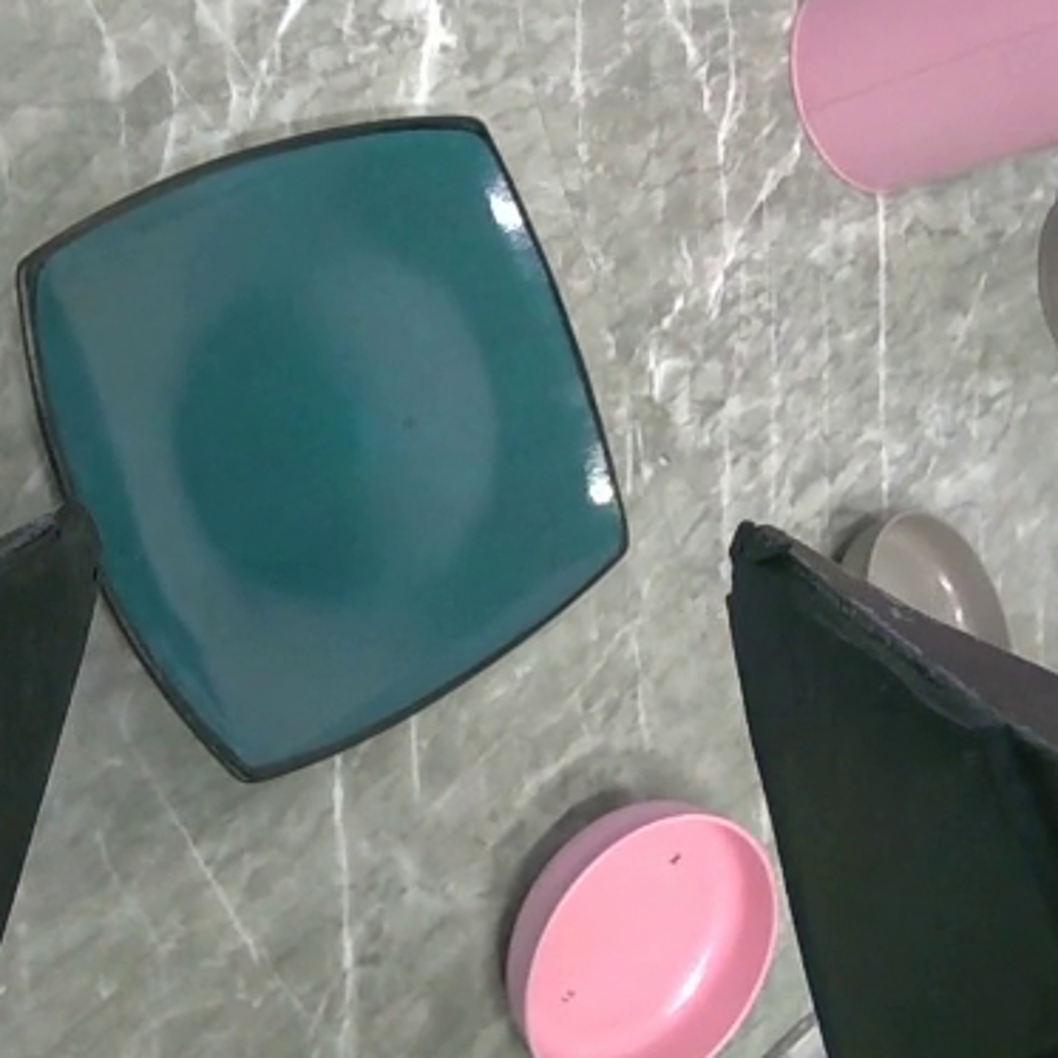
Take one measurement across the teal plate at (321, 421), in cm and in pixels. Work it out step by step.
Physical size: about 18.6 cm
Opposite edges: (218, 162), (435, 699)
Size in pixels = sqrt((435 - 218)^2 + (699 - 162)^2) = 579 px
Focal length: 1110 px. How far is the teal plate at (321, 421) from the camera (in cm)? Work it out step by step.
Distance = focal length * physical size / size in pixels = 1110 * 18.6 / 579 = 35.7 cm
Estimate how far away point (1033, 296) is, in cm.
60.1
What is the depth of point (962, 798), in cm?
8.2
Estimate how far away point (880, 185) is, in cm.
52.2
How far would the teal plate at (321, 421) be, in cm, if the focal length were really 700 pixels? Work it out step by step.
Distance = focal length * physical size / size in pixels = 700 * 18.6 / 579 = 22.5 cm
